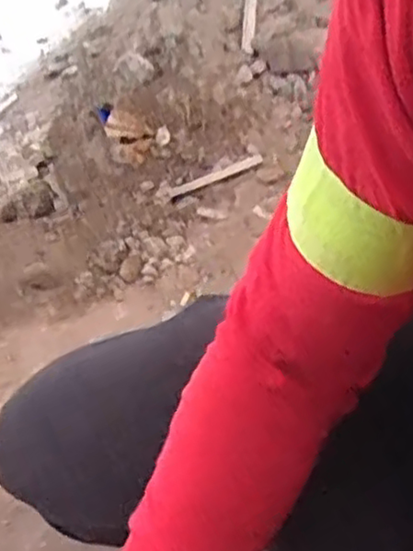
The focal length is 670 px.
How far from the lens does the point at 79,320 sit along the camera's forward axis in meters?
1.011

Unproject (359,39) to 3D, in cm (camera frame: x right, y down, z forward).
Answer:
(6.0, -9.4, 27.4)

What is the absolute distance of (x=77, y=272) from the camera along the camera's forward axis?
3.467ft

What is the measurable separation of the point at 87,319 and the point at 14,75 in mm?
599

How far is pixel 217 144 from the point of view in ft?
3.676

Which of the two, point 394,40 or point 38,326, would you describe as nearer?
point 394,40

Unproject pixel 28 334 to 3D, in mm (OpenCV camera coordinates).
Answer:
(-266, 88, 993)

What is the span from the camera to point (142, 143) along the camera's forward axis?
3.682 ft

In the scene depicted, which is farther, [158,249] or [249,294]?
[158,249]

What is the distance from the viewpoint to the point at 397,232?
31.2 cm

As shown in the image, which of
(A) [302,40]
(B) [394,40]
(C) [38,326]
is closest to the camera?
(B) [394,40]

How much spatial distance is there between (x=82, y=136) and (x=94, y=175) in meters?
0.077

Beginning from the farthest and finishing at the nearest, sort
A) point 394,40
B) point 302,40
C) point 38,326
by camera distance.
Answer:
1. point 302,40
2. point 38,326
3. point 394,40

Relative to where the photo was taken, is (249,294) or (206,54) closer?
(249,294)

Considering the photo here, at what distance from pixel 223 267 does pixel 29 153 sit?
16.82 inches

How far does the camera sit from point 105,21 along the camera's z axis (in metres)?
1.202

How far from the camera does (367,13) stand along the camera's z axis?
266 millimetres

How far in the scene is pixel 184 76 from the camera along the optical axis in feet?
3.712

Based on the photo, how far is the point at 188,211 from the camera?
110.5 centimetres

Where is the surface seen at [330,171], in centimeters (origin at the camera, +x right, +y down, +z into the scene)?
(5.9, -4.9, 32.6)

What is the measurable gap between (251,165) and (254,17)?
0.251m

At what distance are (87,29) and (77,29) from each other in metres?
0.022

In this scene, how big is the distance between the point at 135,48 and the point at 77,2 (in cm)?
19.0
